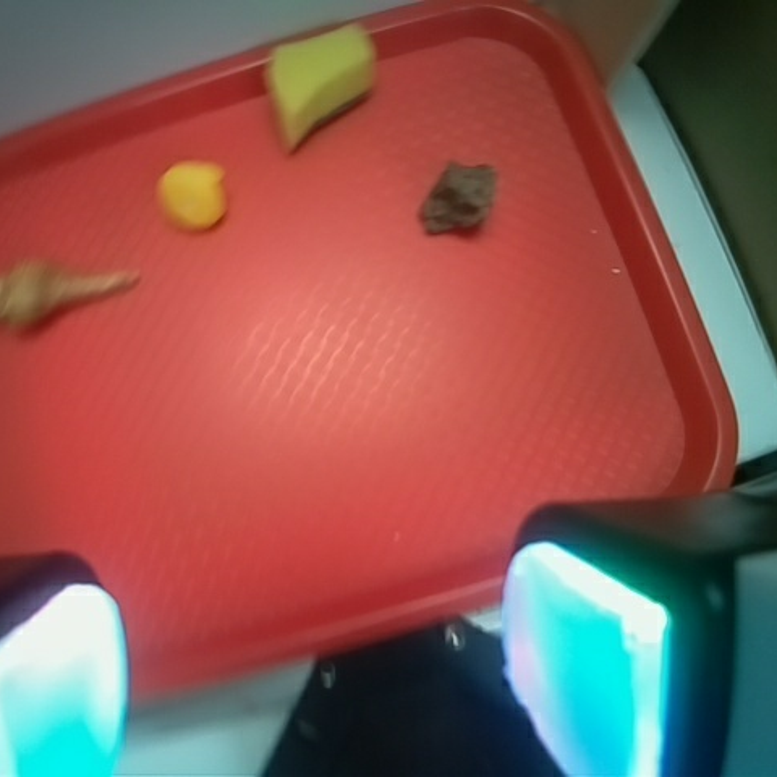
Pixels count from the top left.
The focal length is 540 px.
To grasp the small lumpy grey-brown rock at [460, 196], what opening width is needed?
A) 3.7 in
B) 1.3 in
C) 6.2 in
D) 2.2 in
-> B
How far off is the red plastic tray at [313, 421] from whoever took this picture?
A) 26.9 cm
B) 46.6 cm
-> A
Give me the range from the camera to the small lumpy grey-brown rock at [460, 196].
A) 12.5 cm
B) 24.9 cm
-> B
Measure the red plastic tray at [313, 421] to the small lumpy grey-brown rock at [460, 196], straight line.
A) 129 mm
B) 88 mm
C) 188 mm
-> A
